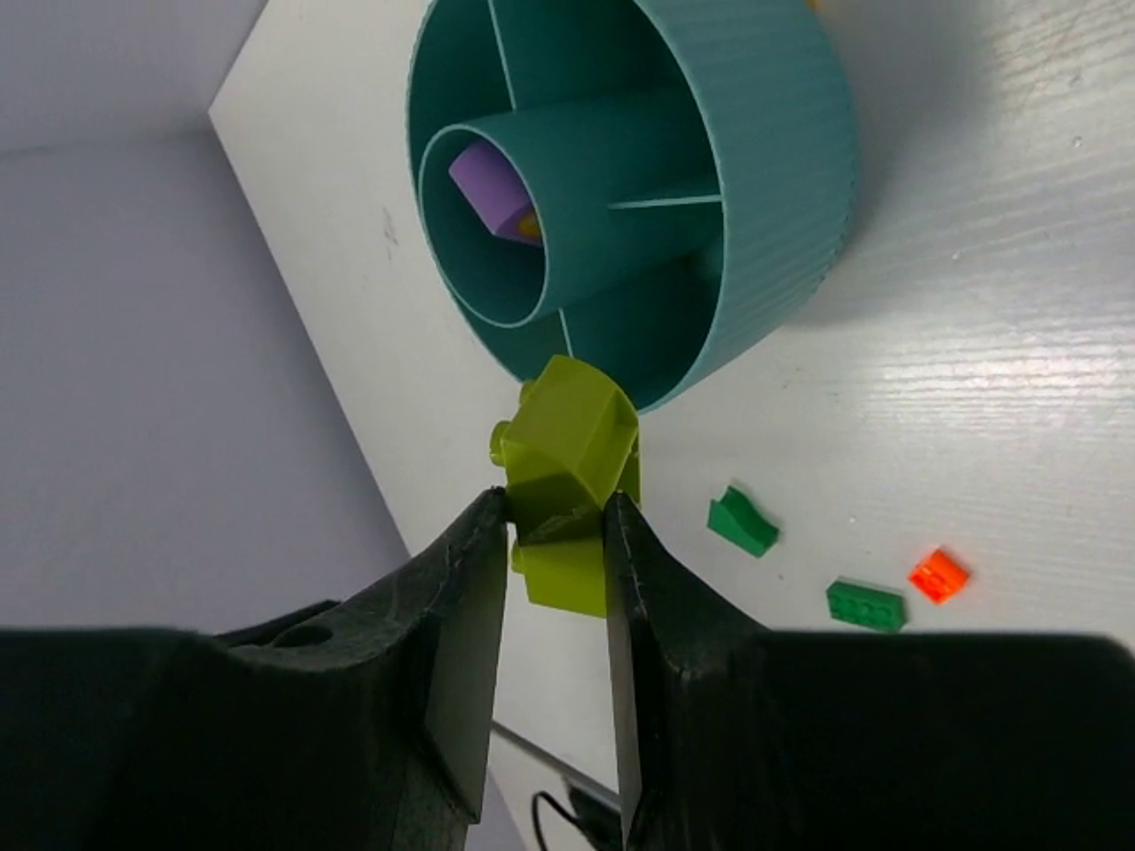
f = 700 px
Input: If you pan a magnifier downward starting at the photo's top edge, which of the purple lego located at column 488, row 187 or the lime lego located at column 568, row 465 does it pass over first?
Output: the purple lego
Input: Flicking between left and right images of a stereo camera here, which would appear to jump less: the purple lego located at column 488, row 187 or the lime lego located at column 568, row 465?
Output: the purple lego
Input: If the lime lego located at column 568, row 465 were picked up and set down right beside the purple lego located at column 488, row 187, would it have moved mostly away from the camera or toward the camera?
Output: away from the camera
